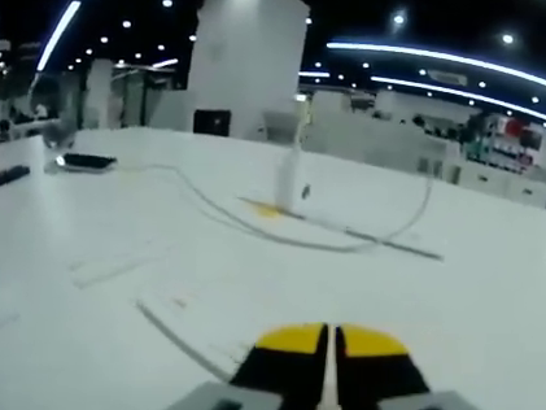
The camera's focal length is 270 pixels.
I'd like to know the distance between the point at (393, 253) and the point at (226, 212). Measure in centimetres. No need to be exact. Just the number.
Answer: 21
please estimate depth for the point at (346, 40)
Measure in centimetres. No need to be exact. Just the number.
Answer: 414
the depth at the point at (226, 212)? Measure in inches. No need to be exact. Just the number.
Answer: 14
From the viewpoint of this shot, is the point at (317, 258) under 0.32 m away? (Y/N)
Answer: Y
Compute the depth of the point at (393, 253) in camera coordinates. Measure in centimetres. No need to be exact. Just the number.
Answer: 27
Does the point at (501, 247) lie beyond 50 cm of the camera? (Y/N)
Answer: N
